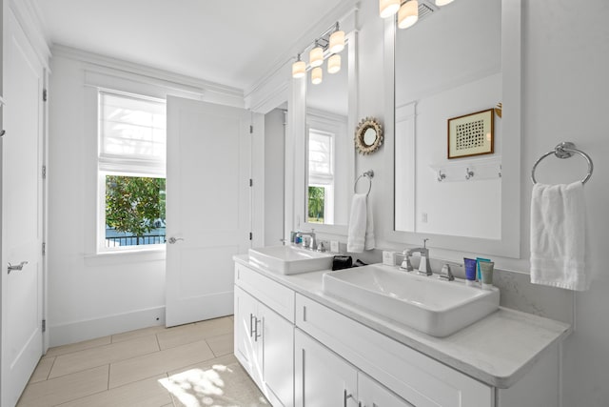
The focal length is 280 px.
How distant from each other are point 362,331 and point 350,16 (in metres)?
1.85

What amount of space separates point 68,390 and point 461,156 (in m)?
2.80

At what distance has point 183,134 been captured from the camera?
2910 millimetres

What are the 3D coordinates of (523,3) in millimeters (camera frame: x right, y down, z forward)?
(829, -755, 1070)

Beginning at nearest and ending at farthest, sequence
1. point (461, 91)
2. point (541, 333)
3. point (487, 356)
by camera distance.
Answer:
point (487, 356) < point (541, 333) < point (461, 91)

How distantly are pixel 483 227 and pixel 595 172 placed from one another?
385 mm

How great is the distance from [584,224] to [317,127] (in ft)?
5.40

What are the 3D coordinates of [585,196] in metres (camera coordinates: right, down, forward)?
(0.94, -0.02, 0.94)

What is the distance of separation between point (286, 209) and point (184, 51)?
1704 millimetres

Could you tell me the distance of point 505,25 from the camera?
3.64 feet

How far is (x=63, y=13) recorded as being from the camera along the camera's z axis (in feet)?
6.77

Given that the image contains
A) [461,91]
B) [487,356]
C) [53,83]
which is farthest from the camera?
[53,83]

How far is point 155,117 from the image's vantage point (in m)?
2.99

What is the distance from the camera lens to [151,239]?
3.10 metres

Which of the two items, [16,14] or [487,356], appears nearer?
[487,356]

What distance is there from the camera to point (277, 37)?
234cm

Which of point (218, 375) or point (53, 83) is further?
point (53, 83)

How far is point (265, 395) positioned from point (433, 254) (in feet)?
4.33

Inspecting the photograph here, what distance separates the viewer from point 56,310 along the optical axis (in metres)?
2.52

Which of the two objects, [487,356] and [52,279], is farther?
[52,279]

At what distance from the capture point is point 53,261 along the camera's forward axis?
250 cm

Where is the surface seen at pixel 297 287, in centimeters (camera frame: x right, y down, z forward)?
(-4, 42, 141)

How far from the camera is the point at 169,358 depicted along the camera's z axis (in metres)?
2.30
